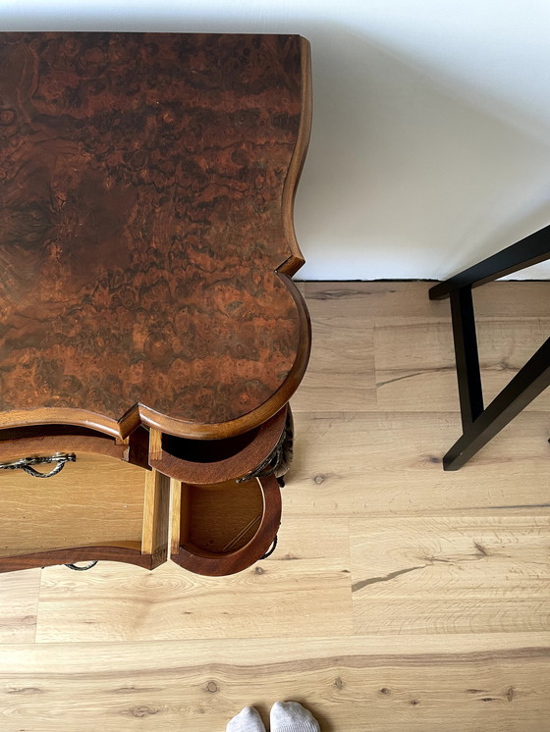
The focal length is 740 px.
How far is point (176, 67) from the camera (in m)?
0.81
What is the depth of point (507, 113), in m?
0.96
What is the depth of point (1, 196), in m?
0.79
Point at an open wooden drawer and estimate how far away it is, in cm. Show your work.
Pixel: (224, 524)
Edges: (171, 548), (280, 501)
Apparent size = √((280 - 171)² + (548 - 501)²) = 119 px
True size ≈ 17.0 cm
Depth = focal length · true size / apparent size = 740 · 17.0 / 119 = 105.7 cm
